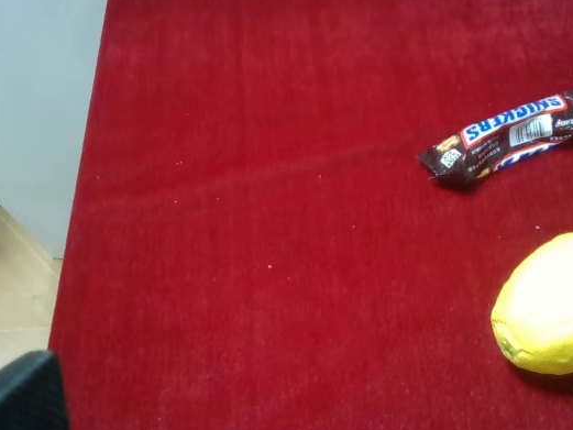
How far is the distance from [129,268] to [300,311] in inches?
4.49

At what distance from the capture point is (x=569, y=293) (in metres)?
0.318

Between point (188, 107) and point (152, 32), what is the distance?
9.0 cm

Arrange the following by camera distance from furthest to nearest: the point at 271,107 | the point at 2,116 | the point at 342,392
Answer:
the point at 2,116 > the point at 271,107 > the point at 342,392

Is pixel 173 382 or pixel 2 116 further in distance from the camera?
pixel 2 116

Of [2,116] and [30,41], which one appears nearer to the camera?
[30,41]

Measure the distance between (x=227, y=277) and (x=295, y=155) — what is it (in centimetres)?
9.9

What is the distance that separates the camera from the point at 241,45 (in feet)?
1.700

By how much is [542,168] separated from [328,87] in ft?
0.522

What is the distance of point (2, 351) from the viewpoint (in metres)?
1.058

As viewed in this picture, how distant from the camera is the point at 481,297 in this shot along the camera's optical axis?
1.250 ft

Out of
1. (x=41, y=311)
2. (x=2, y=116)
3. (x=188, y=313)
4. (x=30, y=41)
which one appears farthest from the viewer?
(x=41, y=311)

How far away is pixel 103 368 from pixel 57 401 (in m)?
0.301

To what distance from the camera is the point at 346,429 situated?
353mm

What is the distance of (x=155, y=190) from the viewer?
1.492 feet

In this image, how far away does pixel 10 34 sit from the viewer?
2.462 ft

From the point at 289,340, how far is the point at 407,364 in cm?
6.8

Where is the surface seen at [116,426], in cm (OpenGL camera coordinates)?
(-9.3, -11.6, -37.2)

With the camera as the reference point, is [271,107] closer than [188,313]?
No

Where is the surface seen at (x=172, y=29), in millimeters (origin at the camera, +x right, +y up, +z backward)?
(-90, 147, -538)

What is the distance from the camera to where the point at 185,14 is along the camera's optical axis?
21.48 inches

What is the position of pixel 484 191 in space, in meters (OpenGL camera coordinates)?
(0.125, 0.015, -0.418)

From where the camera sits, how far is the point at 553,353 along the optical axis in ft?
1.041
